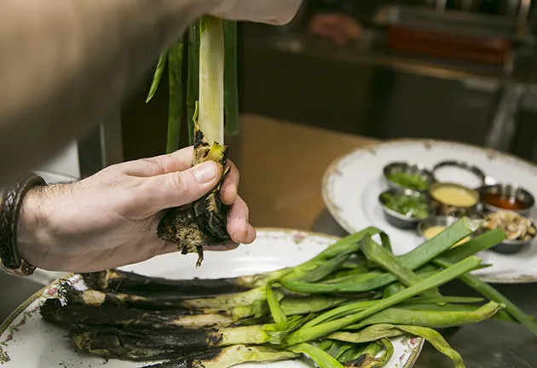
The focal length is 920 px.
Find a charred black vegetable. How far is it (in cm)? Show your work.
Position in the image: (199, 212)
Endpoints: (196, 263), (215, 142)
Span in the image = sqrt((215 - 196)^2 + (263 - 142)^2) = 122 px
Real span ≈ 9.8 cm
Distance = focal length * real span / span in the image = 920 * 9.8 / 122 = 73.9 cm
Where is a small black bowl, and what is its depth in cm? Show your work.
Position in the image: (397, 215)
Endpoints: (386, 191), (413, 227)
Span in the image = sqrt((413 - 386)^2 + (227 - 191)^2) = 45 px
Real span ≈ 4.9 cm
Distance = focal length * real span / span in the image = 920 * 4.9 / 45 = 100.2 cm
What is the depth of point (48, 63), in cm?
50.4
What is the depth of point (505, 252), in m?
0.956
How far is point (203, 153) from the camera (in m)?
0.716
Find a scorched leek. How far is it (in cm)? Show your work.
Position in the image: (206, 147)
Endpoints: (198, 265), (216, 20)
Span in the image = sqrt((216 - 198)^2 + (265 - 20)^2) = 246 px
Real span ≈ 19.2 cm
Distance = focal length * real span / span in the image = 920 * 19.2 / 246 = 71.8 cm
